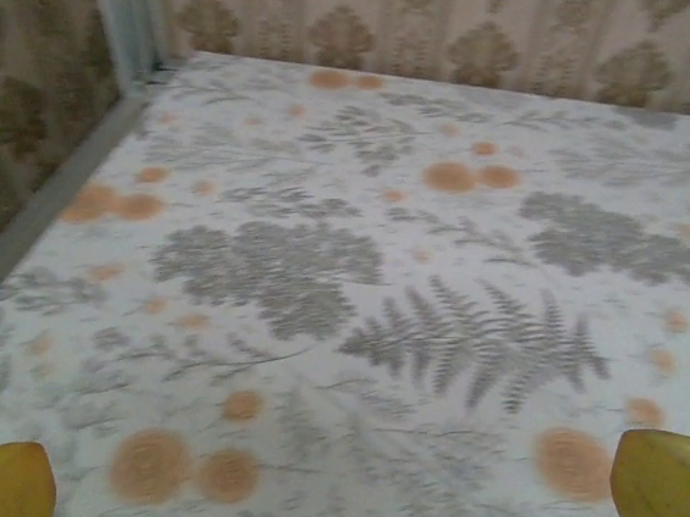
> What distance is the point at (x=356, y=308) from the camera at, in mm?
358 millimetres.
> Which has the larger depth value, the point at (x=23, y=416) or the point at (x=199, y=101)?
The point at (x=199, y=101).
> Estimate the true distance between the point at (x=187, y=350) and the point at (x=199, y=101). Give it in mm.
283 millimetres.
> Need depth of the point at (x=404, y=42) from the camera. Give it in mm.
564 millimetres.
